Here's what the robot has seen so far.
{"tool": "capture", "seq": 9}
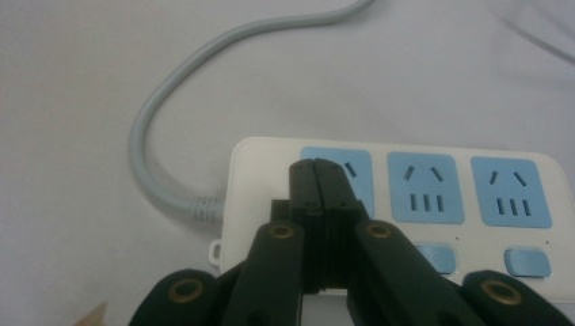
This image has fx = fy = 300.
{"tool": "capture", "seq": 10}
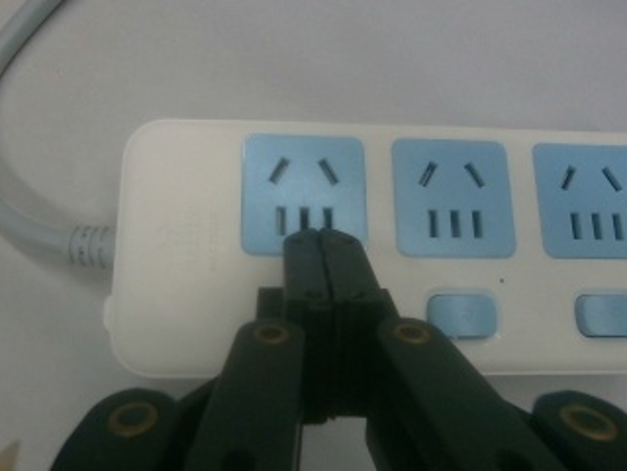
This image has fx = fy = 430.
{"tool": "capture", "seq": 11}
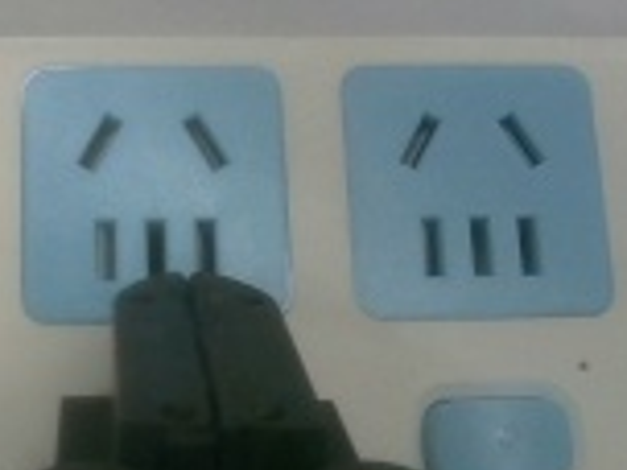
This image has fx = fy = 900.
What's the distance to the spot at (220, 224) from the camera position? approx. 11.3 centimetres
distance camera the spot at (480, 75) approx. 12.7 centimetres
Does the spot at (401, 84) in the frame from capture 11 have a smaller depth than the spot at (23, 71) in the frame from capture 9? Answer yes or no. yes
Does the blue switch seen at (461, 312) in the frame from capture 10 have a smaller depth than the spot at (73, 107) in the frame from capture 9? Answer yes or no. yes
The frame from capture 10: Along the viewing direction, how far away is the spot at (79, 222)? approx. 13.3 centimetres
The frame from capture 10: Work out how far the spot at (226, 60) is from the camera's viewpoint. approx. 15.1 centimetres
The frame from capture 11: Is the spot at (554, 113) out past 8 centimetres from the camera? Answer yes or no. yes
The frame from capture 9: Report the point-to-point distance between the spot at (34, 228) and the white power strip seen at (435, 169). approx. 20.1 centimetres
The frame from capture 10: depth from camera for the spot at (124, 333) approx. 10.3 centimetres
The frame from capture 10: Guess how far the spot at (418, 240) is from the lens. approx. 11.7 centimetres
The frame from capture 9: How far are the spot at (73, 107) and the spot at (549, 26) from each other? approx. 33.1 centimetres
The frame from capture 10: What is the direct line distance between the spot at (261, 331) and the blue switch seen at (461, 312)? approx. 6.3 centimetres
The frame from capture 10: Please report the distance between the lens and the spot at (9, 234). approx. 12.9 centimetres
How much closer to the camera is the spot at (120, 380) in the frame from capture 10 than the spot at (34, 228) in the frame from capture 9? 2.1 centimetres
